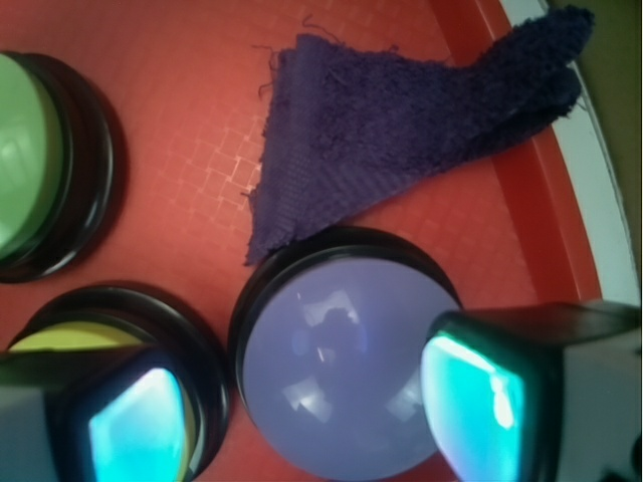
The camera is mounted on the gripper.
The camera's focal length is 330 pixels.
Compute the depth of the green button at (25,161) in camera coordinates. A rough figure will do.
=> ~9 centimeters
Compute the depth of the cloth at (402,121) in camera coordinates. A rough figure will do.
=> ~11 centimeters
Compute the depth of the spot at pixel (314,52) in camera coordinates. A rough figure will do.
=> ~10 centimeters
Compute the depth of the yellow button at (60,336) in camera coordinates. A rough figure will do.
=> ~9 centimeters
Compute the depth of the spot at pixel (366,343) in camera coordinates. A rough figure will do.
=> ~9 centimeters
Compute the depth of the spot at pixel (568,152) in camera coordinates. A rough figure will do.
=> ~13 centimeters
